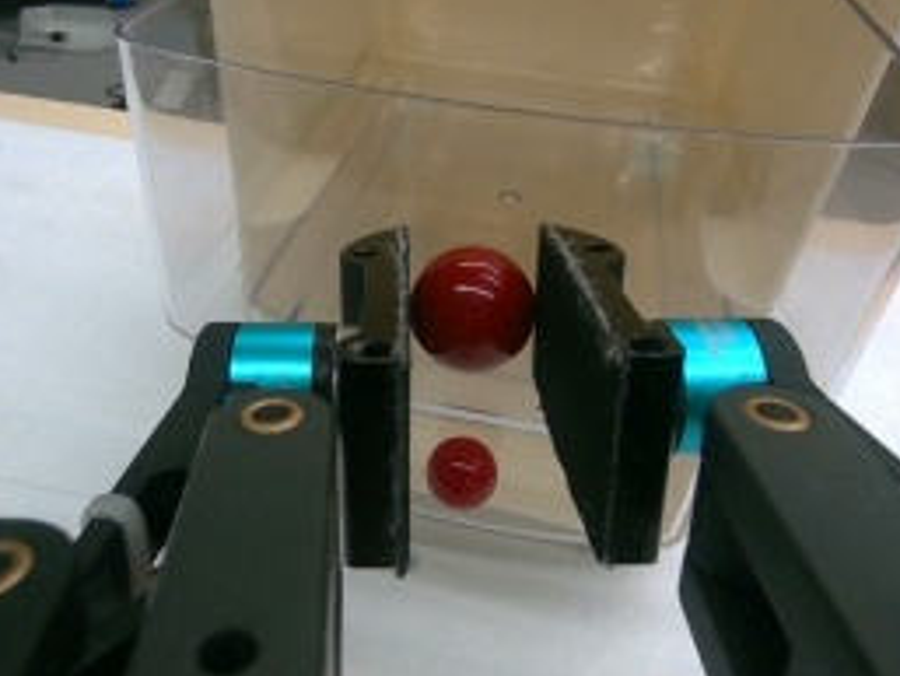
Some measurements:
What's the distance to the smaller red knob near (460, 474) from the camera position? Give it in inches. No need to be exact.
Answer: 7
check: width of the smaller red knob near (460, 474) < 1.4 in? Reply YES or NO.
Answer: YES.
